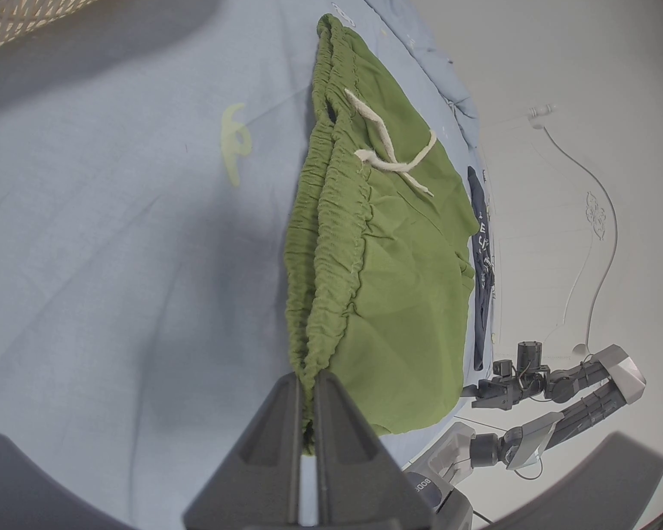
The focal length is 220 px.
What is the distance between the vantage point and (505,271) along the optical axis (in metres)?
0.909

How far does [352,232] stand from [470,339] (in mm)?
583

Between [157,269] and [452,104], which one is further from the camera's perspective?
[452,104]

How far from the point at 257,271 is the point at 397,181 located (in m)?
0.162

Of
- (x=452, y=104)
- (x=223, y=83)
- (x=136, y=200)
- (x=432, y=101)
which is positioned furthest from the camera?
(x=452, y=104)

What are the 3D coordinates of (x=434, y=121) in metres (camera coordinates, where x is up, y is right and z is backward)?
(0.337, 0.252, -0.454)

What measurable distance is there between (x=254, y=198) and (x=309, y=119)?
89 mm

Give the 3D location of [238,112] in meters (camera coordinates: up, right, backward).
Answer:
(0.096, -0.056, -0.114)

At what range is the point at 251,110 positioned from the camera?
0.120 meters

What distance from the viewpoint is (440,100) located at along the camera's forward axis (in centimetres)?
59.2

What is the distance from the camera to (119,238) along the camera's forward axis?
0.233 ft

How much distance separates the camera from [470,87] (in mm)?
1218

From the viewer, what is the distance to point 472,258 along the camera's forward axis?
56.9 centimetres

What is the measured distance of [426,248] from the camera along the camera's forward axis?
0.242 m

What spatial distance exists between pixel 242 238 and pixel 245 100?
0.093m

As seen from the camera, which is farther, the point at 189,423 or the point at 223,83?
the point at 223,83

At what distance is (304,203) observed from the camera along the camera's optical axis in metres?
0.129

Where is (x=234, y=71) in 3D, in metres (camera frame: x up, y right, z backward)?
(0.132, -0.062, -0.111)

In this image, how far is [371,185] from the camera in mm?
147

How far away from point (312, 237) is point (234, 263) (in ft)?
0.148

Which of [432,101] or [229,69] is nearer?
[229,69]

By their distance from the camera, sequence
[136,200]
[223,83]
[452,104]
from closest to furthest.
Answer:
[136,200] → [223,83] → [452,104]

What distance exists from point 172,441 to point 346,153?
192 millimetres
